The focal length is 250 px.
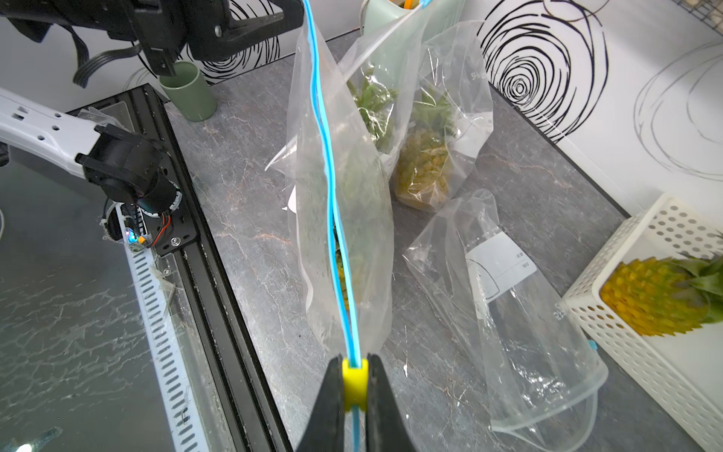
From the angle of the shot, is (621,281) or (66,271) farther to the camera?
(66,271)

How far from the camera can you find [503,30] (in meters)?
0.575

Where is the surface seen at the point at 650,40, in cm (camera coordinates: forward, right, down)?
(39.8, 46.9, -27.1)

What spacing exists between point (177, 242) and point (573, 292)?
671 mm

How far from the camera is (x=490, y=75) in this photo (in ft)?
2.121

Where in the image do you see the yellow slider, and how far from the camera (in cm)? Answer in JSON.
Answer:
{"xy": [354, 387], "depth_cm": 8.1}

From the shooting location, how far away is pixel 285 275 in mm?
435

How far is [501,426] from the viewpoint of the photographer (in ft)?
1.191

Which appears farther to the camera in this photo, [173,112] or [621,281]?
[173,112]

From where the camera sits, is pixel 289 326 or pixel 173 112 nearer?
pixel 289 326

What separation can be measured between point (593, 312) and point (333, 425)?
1.582 ft

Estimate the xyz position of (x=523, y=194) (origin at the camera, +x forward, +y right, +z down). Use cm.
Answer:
(50.6, 34.0, -5.6)

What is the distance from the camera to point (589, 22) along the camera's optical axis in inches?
17.68

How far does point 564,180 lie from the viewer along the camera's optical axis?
0.521 metres

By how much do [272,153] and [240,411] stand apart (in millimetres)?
426

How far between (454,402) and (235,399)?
1.052 ft

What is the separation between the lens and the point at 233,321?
0.407 meters

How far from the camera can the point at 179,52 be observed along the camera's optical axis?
6.81 inches
